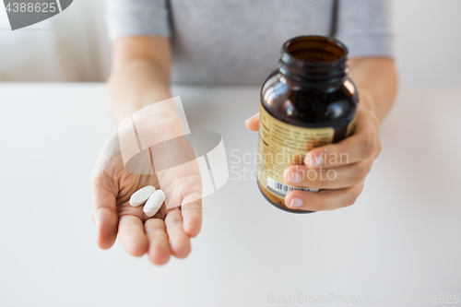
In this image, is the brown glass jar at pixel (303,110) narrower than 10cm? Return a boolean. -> true
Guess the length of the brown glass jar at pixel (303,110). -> I'd put the brown glass jar at pixel (303,110) at 13.0cm.
